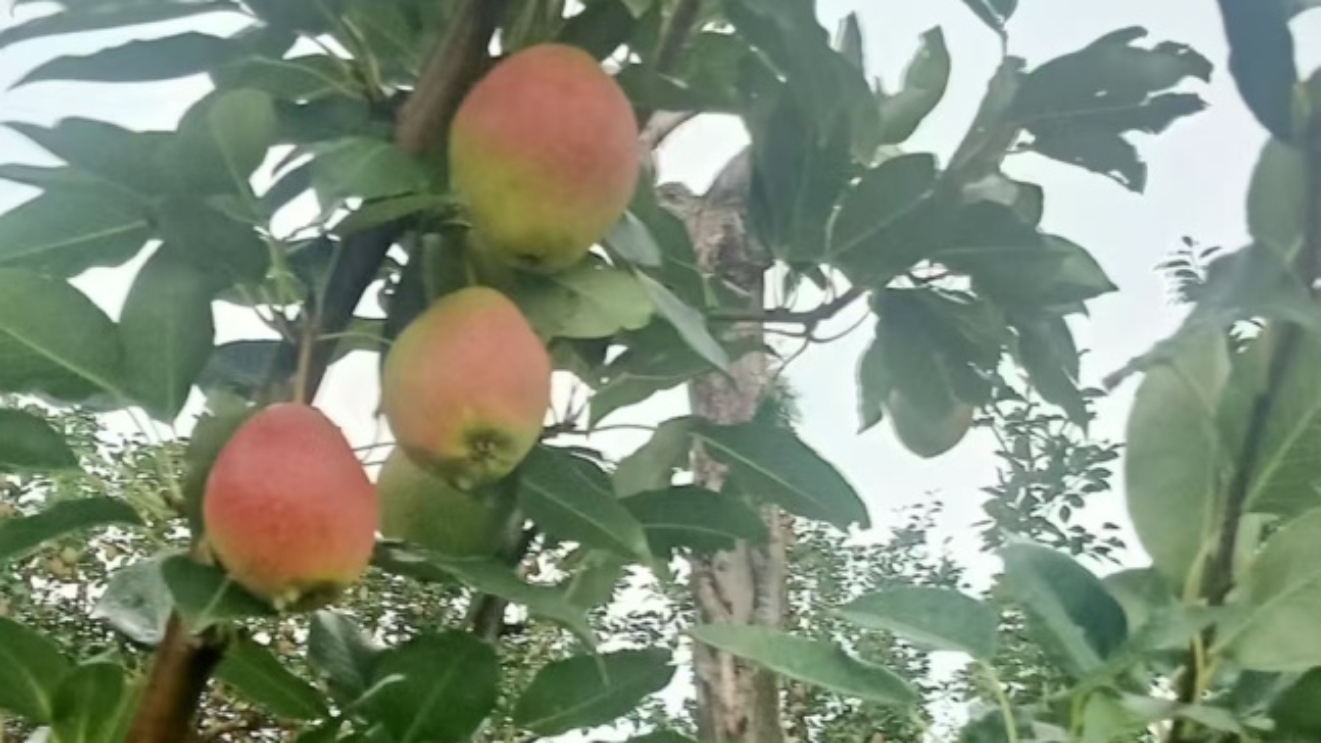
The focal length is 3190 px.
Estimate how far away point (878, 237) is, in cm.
139.1
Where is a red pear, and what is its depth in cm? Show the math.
Location: (544, 156)
Edge pixels: (540, 266), (550, 45)
Span in pixels = sqrt((550 - 540)**2 + (266 - 45)**2) = 221 px
Actual span ~ 7.7 cm
Distance = focal length * actual span / span in pixels = 3190 * 7.7 / 221 = 111.1 cm
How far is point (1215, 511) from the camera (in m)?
1.020
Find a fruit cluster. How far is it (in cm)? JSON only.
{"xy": [515, 221], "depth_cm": 111.9}
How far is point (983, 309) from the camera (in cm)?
145.1
